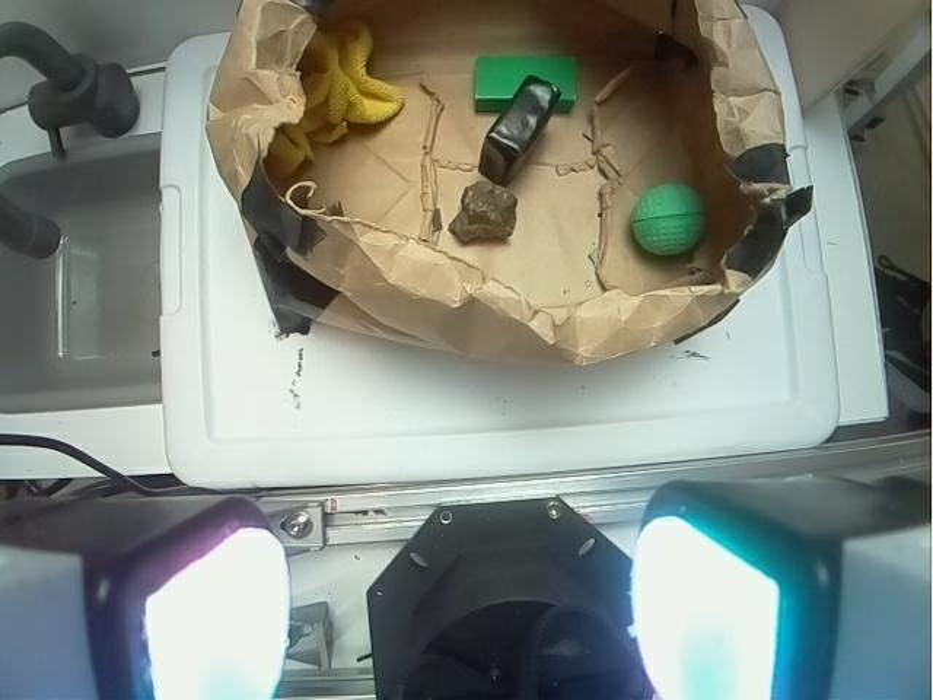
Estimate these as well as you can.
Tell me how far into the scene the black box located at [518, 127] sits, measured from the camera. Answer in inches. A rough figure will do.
Around 10 in.
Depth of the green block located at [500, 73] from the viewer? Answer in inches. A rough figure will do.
It's about 11 in away.
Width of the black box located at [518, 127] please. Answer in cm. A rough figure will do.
It's about 2 cm across.
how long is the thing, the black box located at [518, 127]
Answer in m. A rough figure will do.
I make the black box located at [518, 127] about 0.06 m.
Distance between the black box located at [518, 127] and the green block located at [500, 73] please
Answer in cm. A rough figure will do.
Around 5 cm, point to point.
